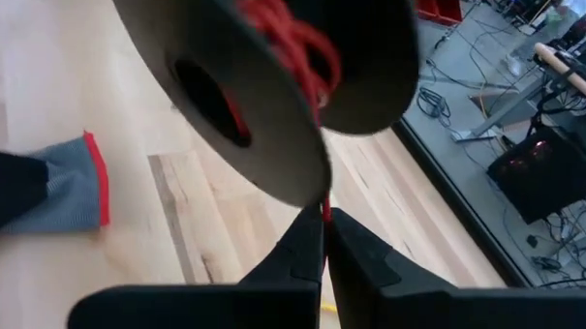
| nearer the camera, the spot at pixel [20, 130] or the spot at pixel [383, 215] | The spot at pixel [20, 130] |
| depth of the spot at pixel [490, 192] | 211cm |
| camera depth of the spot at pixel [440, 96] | 271cm |
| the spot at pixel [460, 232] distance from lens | 41cm |
